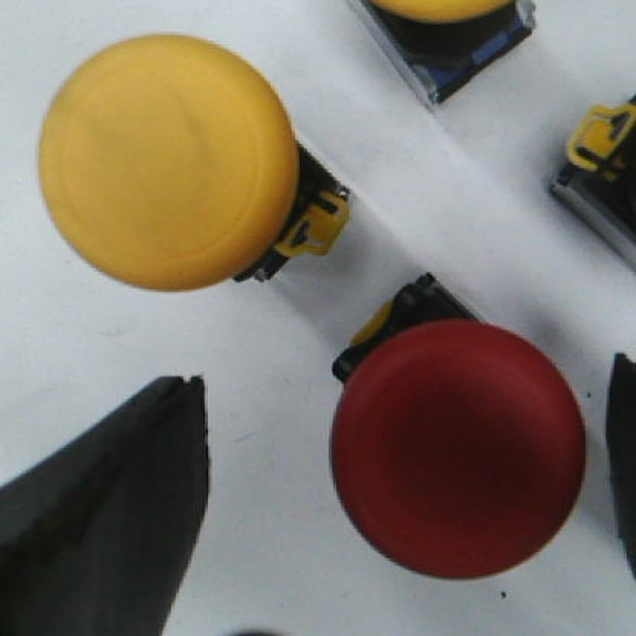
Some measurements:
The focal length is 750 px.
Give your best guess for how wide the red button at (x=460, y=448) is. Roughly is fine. 38 mm
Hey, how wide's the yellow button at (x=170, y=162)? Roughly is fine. 37 mm
